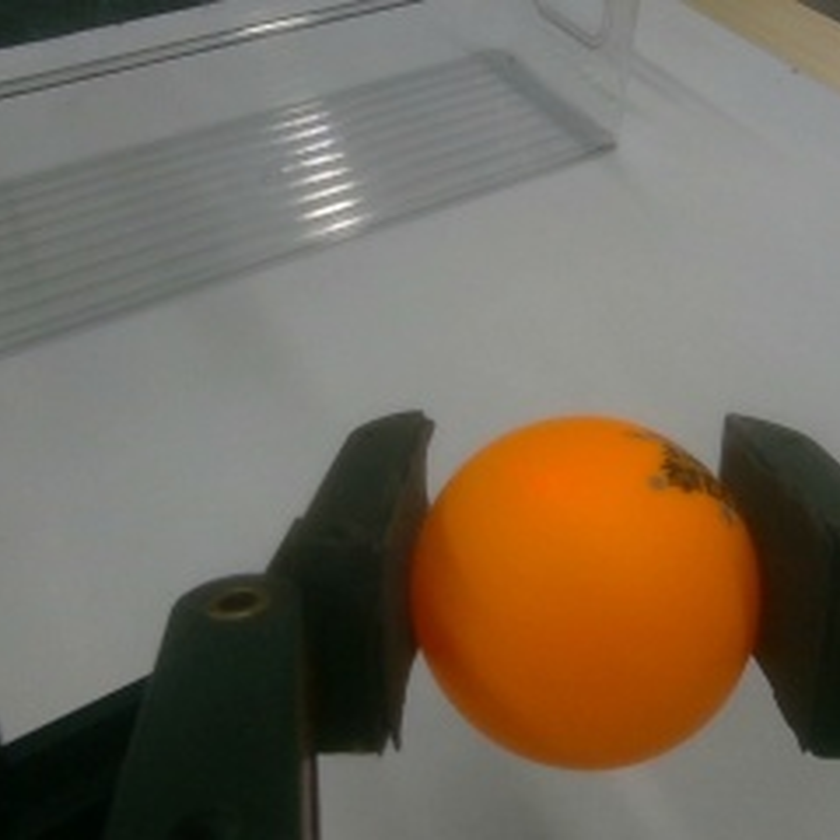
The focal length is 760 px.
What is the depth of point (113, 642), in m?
0.168
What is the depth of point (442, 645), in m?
0.073
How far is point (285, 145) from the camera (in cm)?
29.1
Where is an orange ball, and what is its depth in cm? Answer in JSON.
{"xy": [582, 565], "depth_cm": 6.4}
